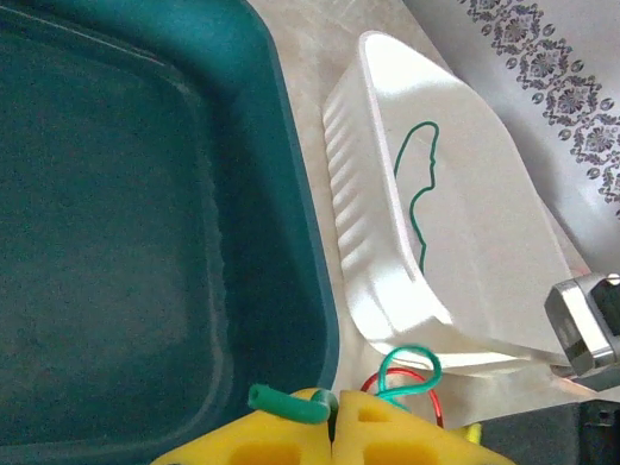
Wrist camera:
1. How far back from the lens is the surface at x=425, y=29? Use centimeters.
68.7 cm
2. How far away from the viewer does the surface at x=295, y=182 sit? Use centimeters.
20.1 cm
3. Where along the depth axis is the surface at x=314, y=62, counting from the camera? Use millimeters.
399 mm
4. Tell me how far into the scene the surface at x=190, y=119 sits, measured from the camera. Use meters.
0.274 m
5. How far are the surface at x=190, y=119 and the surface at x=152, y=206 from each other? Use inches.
2.7 in
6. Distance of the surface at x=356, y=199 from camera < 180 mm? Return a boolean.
False
